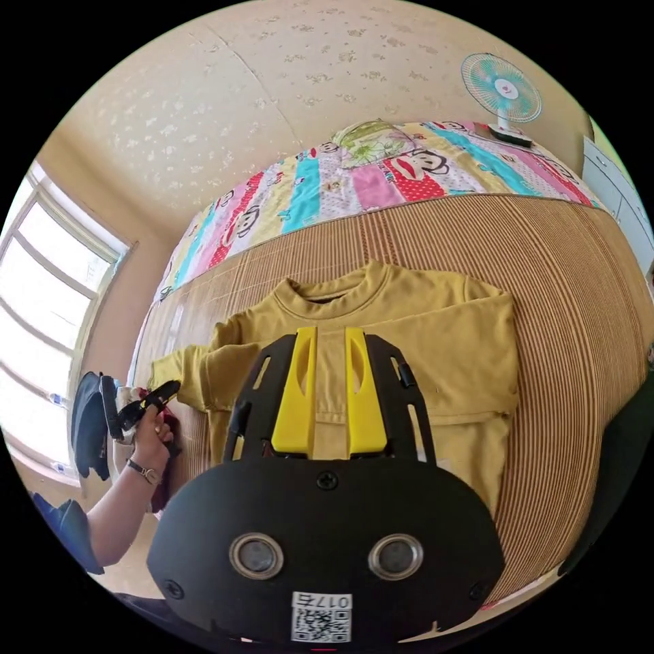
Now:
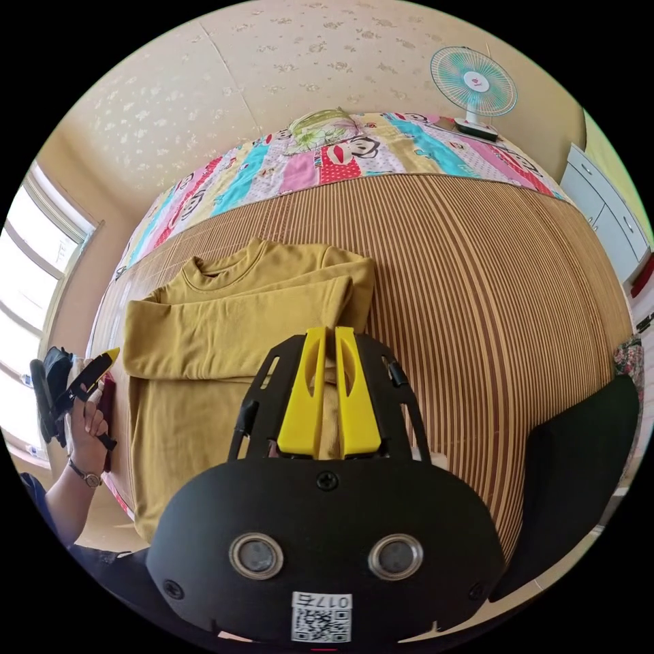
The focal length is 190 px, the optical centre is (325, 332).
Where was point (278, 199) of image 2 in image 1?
[368, 216]
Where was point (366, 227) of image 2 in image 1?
[481, 254]
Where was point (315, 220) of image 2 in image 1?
[426, 242]
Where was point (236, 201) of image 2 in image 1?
[310, 218]
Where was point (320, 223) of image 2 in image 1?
[434, 247]
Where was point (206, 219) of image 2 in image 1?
[277, 236]
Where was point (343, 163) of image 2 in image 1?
[417, 178]
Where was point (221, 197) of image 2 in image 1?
[288, 213]
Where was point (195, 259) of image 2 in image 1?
[289, 281]
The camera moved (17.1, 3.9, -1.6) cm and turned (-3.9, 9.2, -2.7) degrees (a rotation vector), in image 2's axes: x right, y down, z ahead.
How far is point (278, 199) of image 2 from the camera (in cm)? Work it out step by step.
Match in image 1: (368, 216)
Lens distortion: too large to triangulate
Estimated depth ≈ 40.4 cm
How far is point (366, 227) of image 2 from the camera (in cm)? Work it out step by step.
Match in image 1: (481, 254)
Lens distortion: too large to triangulate
Estimated depth ≈ 30.5 cm
